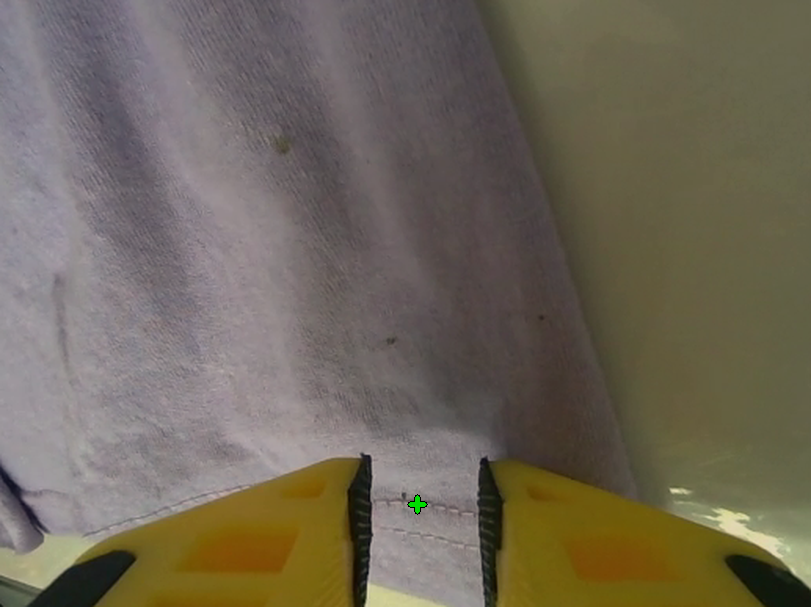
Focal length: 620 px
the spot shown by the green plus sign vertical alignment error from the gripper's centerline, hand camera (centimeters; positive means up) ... -2.0
